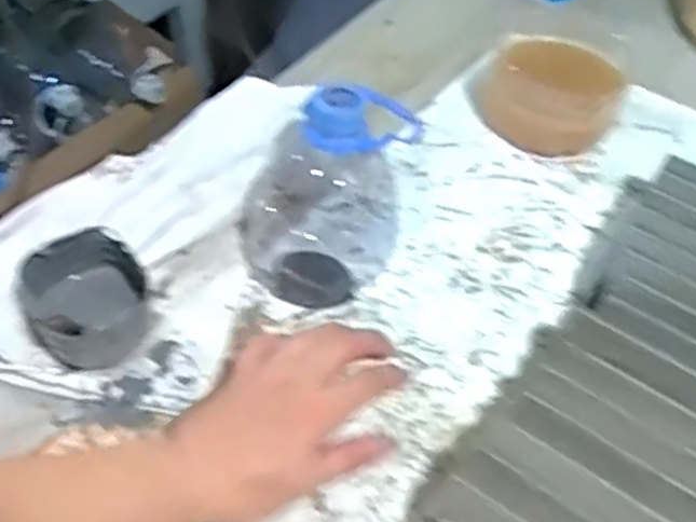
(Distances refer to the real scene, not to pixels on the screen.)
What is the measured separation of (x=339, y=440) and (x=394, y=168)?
22.4cm

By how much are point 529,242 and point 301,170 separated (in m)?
0.18

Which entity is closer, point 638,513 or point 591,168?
point 638,513

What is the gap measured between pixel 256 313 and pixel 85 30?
0.94 metres

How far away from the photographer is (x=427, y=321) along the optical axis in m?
0.52

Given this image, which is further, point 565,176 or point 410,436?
point 565,176

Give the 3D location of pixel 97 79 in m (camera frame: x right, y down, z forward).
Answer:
(-0.398, -0.289, 1.283)

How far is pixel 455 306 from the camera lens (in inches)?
20.84

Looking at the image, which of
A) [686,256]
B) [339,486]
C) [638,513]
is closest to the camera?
[638,513]

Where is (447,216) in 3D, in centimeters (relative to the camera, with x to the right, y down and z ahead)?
(7.1, -3.2, 57.9)

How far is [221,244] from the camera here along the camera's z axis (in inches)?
21.33

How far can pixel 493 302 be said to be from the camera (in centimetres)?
53.3

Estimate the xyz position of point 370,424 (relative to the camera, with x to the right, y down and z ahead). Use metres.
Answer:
(0.013, 0.094, 0.463)

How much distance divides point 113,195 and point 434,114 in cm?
26.2

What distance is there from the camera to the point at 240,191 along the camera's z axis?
1.757 ft

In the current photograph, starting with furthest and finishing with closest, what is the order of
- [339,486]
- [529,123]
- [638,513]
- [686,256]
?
[529,123], [686,256], [339,486], [638,513]

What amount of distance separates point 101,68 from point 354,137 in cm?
95.8

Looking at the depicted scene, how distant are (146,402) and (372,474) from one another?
136 millimetres

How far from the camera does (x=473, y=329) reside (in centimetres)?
51.9

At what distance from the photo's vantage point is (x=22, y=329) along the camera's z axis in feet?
1.55

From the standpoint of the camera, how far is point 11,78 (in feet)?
4.05

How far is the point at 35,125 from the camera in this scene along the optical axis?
1215 mm

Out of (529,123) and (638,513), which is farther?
(529,123)
